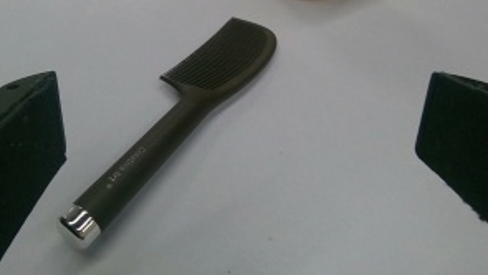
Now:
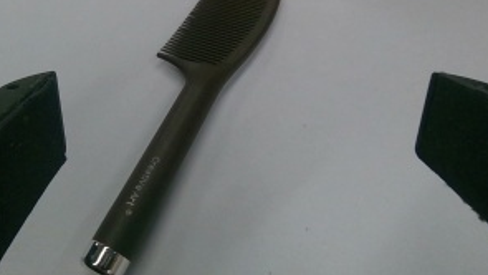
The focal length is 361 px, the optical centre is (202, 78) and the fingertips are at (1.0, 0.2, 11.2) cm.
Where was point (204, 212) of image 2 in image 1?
[177, 209]
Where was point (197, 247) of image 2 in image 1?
[166, 238]
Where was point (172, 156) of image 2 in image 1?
[158, 150]
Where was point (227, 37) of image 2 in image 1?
[222, 71]
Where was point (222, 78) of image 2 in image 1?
[214, 101]
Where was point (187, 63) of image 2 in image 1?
[184, 86]
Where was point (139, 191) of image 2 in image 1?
[122, 171]
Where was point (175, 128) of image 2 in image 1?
[164, 129]
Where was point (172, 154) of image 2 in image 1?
[158, 149]
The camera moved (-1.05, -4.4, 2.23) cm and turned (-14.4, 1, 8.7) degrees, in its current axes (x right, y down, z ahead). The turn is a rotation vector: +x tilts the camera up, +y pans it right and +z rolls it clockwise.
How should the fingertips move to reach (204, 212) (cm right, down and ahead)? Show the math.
Same point in image 1: (177, 209)
Lens distortion: small
Corrected for the turn = (177, 209) rotated by (14.4, -1, -8.7) degrees = (185, 116)
Disparity in y = 116 − 212 = -96 px
Pixels from centre = 116 − 78 = 38 px
Depth = (focal length × move down − pixels from centre × move ahead) ÷ disparity = (361 × (-4.4) − 38 × 2.23) ÷ (-96) = (-1588.4 − 84.74) ÷ (-96) = -1673.14 ÷ (-96) = 17.4 cm
Right of the camera = (x − centre x) × depth ÷ focal length = (204 − 202) × 17.4 ÷ 361 = 0.1 cm
Down from the camera = (y − centre y) × depth ÷ focal length = (212 − 78) × 17.4 ÷ 361 = 6.5 cm
From the fingertips = (right, down, depth) − fingertips = (0.1, 6.5, 17.4) − (1.0, 0.2, 11.2) = (-0.9, 6.3, 6.2) cm
Between the fingers? no
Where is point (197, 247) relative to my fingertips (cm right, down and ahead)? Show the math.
Same point in image 1: (166, 238)
Lens distortion: small
Corrected for the turn = (166, 238) rotated by (14.4, -1, -8.7) degrees = (179, 143)
Disparity in y = 143 − 247 = -104 px
Pixels from centre = 143 − 78 = 65 px
Depth = (focal length × move down − pixels from centre × move ahead) ÷ disparity = (361 × (-4.4) − 65 × 2.23) ÷ (-104) = (-1588.4 − 144.95) ÷ (-104) = -1733.35 ÷ (-104) = 16.7 cm
Right of the camera = (x − centre x) × depth ÷ focal length = (197 − 202) × 16.7 ÷ 361 = -0.2 cm
Down from the camera = (y − centre y) × depth ÷ focal length = (247 − 78) × 16.7 ÷ 361 = 7.8 cm
From the fingertips = (right, down, depth) − fingertips = (-0.2, 7.8, 16.7) − (1.0, 0.2, 11.2) = (-1.2, 7.6, 5.5) cm
Between the fingers? no
